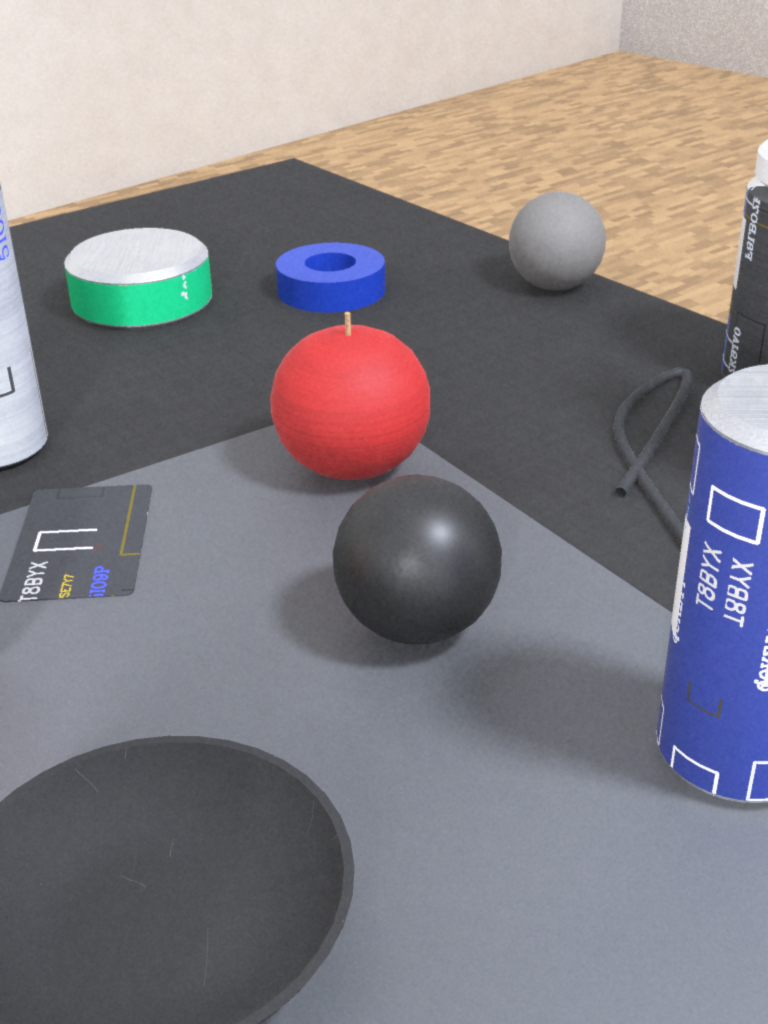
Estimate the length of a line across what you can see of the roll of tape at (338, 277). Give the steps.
Physical size ≈ 6.5 cm
Edges: (277, 277), (384, 277)
Size in pixels = 384 − 277 = 107 px
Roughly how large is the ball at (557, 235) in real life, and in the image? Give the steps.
Physical size ≈ 5.7 cm
Edges: (557, 191), (557, 289)
Size in pixels = 289 − 191 = 98 px
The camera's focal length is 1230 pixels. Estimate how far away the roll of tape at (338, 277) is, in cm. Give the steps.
Depth = focal length × physical size / size in pixels = 1230 × 6.5 / 107 = 74.7 cm
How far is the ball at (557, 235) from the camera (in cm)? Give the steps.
Depth = focal length × physical size / size in pixels = 1230 × 5.7 / 98 = 71.5 cm
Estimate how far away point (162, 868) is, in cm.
37.4
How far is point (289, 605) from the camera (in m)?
0.49
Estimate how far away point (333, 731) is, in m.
0.43
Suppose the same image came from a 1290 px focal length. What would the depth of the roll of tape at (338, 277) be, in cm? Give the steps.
Depth = focal length × physical size / size in pixels = 1290 × 6.5 / 107 = 78.4 cm
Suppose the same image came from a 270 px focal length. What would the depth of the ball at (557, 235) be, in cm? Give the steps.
Depth = focal length × physical size / size in pixels = 270 × 5.7 / 98 = 15.7 cm
